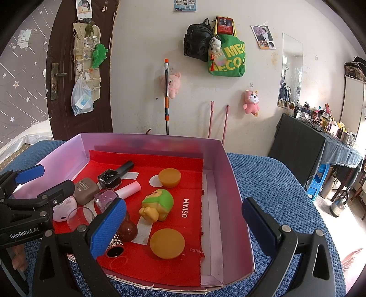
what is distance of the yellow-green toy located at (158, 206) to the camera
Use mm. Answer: 156 mm
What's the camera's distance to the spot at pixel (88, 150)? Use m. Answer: 0.277 m
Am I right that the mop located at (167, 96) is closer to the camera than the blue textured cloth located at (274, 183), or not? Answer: No
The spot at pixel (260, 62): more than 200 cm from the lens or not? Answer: No
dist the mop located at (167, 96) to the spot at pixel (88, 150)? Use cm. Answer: 96.2 cm
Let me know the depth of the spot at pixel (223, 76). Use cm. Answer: 100.8 cm
